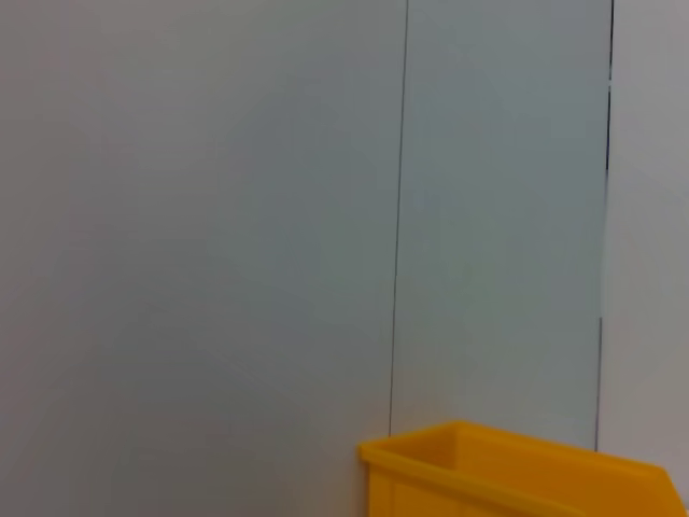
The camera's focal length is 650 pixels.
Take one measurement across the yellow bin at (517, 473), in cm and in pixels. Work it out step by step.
Physical size ≈ 21.8 cm
Edges: (365, 469), (662, 469)
Size in the image = 662 - 365 = 297 px
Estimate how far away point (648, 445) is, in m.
0.782
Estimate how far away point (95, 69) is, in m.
0.368
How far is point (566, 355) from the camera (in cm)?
77.4
